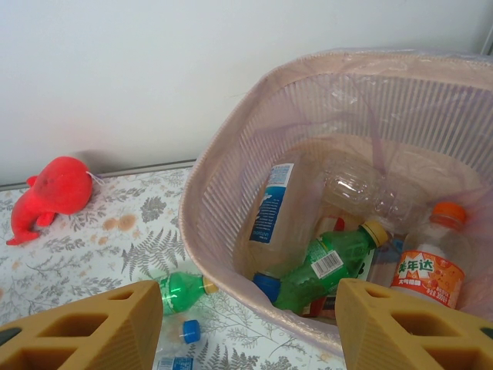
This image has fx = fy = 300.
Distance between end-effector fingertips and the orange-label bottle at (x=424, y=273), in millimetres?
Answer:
~261 mm
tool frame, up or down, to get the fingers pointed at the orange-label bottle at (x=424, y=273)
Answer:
down
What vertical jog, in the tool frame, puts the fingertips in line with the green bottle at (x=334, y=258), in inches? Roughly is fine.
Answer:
6 in down
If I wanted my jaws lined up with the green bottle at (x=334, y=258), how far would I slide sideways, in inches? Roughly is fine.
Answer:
4 in to the right
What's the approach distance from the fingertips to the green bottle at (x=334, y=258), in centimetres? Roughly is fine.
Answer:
~19 cm
